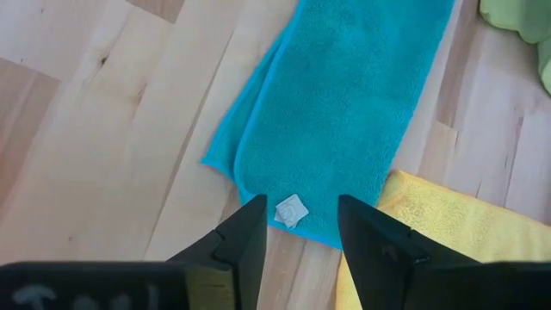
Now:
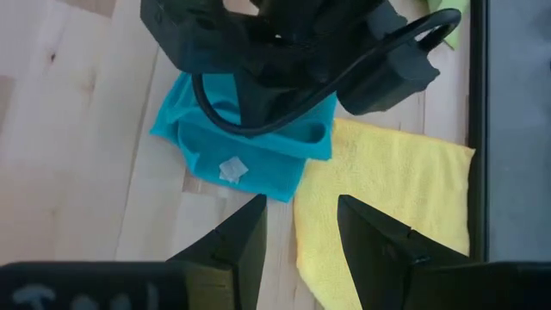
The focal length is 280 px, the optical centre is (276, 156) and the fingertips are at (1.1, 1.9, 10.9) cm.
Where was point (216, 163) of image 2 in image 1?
[273, 202]
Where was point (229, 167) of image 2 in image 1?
[287, 207]
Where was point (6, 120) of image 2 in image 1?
[41, 126]
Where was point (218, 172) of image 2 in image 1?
[273, 213]
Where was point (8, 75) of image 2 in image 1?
[52, 75]
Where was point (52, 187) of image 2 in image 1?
[76, 208]
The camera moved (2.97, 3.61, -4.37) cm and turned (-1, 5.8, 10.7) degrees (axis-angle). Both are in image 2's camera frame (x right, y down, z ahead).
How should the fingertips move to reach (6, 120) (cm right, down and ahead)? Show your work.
Same point in image 1: (41, 126)
Lens distortion: small
Without the rotation = (41, 126) rotated by (1, -5.8, -10.7) degrees = (-14, 169)
Parallax in y = 169 − 120 = 49 px
Pixels from centre = 169 − 156 = 13 px
Depth = (focal length × move down − pixels from centre × move ahead) / parallax = (280 × 3.61 − 13 × (-4.37)) / 49 = (1010.8 − (-56.81)) / 49 = 1067.61 / 49 = 21.8 cm
Right of the camera ≈ -21.3 cm
Down from the camera ≈ -2.8 cm
From the fingertips = (right, down, depth) − fingertips = (-21.3, -2.8, 21.8) − (1.1, 1.9, 10.9) = (-22.4, -4.7, 10.9) cm
If I closed now, would that point be between the fingertips? no
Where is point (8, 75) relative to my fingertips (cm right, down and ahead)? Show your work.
Same point in image 1: (52, 75)
Lens distortion: small
Without the rotation = (52, 75) rotated by (1, -5.8, -10.7) degrees = (-13, 112)
Parallax in y = 112 − 75 = 37 px
Pixels from centre = 112 − 156 = -44 px
Depth = (focal length × move down − pixels from centre × move ahead) / parallax = (280 × 3.61 − (-44) × (-4.37)) / 37 = (1010.8 − 192.28) / 37 = 818.52 / 37 = 22.1 cm
Right of the camera ≈ -21.4 cm
Down from the camera ≈ -6.5 cm
From the fingertips = (right, down, depth) − fingertips = (-21.4, -6.5, 22.1) − (1.1, 1.9, 10.9) = (-22.5, -8.4, 11.2) cm
If I closed now, would that point be between the fingertips? no
